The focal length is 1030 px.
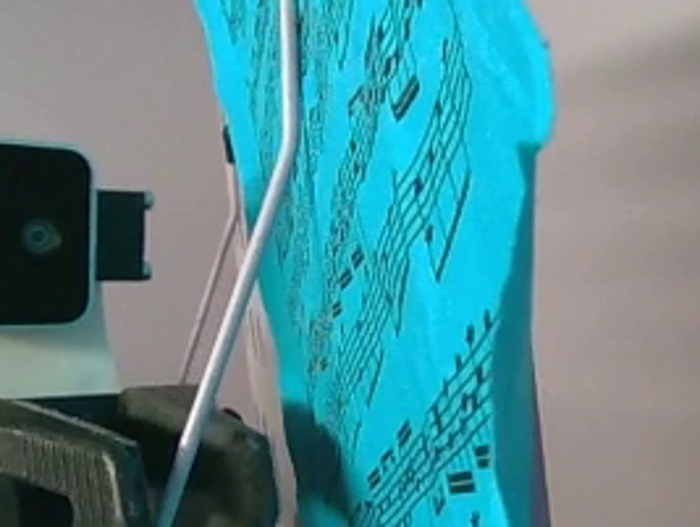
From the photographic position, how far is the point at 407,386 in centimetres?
13.1

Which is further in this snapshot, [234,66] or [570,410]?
[570,410]

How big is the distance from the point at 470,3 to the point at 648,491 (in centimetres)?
74.8

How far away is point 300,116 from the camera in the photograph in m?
0.18

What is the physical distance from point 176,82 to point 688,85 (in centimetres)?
48.5

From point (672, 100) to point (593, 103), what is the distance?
74 mm

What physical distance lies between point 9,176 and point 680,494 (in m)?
0.63

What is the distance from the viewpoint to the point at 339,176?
6.25 inches

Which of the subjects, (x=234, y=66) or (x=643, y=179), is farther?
(x=643, y=179)

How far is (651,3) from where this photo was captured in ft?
2.17

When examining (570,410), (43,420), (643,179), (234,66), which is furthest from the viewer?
(570,410)

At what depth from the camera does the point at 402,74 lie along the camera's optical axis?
12.0cm

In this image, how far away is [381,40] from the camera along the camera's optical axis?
0.418 ft

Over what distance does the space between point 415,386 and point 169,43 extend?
2.879ft

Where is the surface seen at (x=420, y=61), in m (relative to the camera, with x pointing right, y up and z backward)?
(0.008, 0.022, -0.112)

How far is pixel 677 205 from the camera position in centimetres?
68.2

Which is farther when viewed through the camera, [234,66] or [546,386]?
[546,386]

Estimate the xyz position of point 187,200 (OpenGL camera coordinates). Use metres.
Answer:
(-0.141, 0.055, -0.957)

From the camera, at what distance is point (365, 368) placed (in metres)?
0.15

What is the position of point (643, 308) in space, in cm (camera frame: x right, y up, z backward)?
(21.6, -3.2, -73.3)

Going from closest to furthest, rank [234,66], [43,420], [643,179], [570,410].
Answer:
1. [43,420]
2. [234,66]
3. [643,179]
4. [570,410]

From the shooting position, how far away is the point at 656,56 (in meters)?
0.67

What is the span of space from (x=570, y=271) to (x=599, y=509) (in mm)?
208
